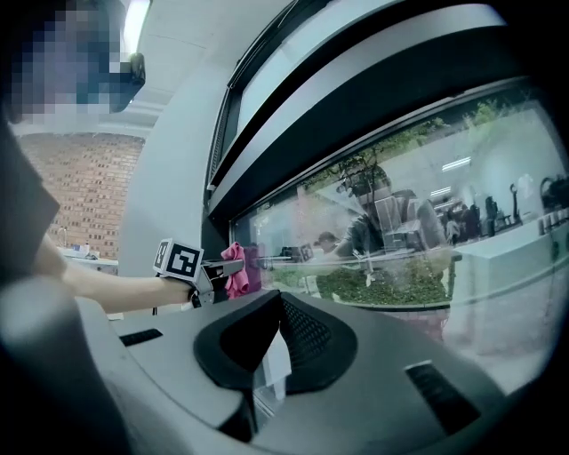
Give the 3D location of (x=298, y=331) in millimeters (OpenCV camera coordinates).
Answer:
(11, 72, 76)

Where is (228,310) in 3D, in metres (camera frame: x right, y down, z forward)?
(-0.031, 0.050, 0.067)

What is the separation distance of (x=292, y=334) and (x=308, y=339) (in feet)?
0.07

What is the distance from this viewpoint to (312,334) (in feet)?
0.21

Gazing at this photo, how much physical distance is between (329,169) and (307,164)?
41mm

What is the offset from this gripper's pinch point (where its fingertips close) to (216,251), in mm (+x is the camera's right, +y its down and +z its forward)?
(-219, 40, 319)

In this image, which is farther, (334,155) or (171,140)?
(171,140)

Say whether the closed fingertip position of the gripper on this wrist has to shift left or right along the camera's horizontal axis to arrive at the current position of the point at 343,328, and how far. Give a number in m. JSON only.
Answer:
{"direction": "right", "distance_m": 0.037}

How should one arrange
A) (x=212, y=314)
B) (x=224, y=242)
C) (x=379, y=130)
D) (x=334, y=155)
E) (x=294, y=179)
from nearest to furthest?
(x=212, y=314)
(x=379, y=130)
(x=334, y=155)
(x=294, y=179)
(x=224, y=242)

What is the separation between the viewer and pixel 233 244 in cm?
35.2

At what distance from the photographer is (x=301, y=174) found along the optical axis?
0.23 metres

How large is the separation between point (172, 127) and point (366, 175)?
2.271 ft

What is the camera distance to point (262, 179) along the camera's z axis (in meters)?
0.24

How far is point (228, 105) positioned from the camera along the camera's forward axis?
1.674 ft

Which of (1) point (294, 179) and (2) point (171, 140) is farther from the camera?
(2) point (171, 140)

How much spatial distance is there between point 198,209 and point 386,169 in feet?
1.70

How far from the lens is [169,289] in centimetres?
19.6

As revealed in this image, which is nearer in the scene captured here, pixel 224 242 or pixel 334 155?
pixel 334 155

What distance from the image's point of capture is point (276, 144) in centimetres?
16.1

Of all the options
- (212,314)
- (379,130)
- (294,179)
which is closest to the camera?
(212,314)

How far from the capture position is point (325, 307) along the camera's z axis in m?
0.07

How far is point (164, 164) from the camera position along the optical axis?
35.8cm

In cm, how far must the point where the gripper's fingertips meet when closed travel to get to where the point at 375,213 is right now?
17.5

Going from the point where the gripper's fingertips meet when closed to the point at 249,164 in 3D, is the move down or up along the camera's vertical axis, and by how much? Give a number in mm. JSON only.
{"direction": "up", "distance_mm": 150}

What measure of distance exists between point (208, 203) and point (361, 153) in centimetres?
45.6

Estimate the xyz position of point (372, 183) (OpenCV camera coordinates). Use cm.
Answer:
(13.6, -6.3, 17.7)

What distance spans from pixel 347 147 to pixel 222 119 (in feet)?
1.95
